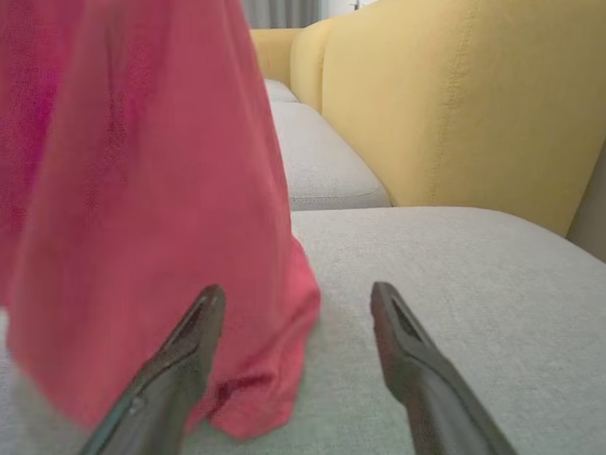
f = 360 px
1. What margin of depth does the spot at pixel (322, 23) have over the yellow backrest near (445, 104) in millimeters? Tell me briefly.
About 1171 millimeters.
2. Find the distance between the yellow backrest near (445, 104) and the spot at pixel (335, 43). Measure in millimeters. Tell me briefly.
Around 910 millimeters.
3. Give me the depth of the spot at pixel (299, 188). Measure in millimeters. Tell me briefly.
Looks like 638 millimeters.
4. Estimate depth: the spot at pixel (335, 43). Measure in millimeters. Tell me briefly.
Around 1348 millimeters.
5. Can you tell how far the spot at pixel (568, 395) is from the camera in millimeters? Answer in a sentence.
The camera is 209 millimeters from the spot at pixel (568, 395).
6. Estimate the distance between the camera and the spot at pixel (465, 200). Measure in millimeters. Answer in a sentence.
Its depth is about 613 millimeters.
